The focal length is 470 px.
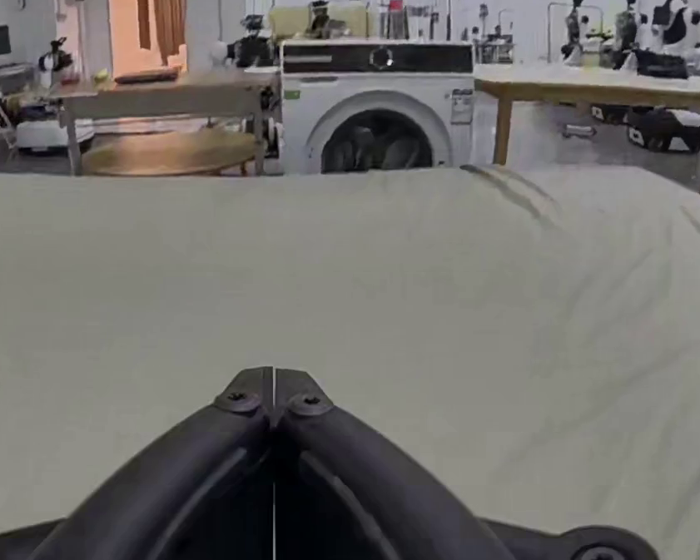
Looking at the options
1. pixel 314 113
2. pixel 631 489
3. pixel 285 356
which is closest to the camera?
pixel 631 489

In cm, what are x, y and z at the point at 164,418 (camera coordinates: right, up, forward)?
(-14.3, -11.8, 35.7)

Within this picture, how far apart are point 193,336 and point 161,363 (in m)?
0.05

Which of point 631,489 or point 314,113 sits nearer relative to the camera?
point 631,489

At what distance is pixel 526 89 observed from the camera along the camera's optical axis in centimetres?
129.4

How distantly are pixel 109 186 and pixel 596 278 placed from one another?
90.8 centimetres

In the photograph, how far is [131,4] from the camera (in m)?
5.43

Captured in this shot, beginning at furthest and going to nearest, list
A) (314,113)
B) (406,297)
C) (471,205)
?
(314,113) > (471,205) > (406,297)

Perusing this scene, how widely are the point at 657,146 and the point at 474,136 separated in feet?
10.29

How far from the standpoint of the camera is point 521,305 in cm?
52.4

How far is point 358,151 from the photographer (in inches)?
55.58

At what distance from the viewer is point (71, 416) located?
340 mm

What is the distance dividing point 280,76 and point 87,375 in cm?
110.8

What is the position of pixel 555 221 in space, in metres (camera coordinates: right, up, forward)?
(0.337, 0.080, 0.732)

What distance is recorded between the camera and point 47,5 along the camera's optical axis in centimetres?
427.2

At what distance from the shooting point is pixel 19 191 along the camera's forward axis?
0.82m

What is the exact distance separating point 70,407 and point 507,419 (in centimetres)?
35.8

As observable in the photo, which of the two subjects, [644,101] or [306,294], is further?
[644,101]

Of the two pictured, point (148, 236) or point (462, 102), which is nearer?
point (148, 236)

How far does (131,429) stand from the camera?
34.1 cm

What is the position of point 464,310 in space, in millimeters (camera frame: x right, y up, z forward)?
(126, -37, 518)

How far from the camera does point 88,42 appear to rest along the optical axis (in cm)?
512.2

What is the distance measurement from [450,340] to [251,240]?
33.8cm
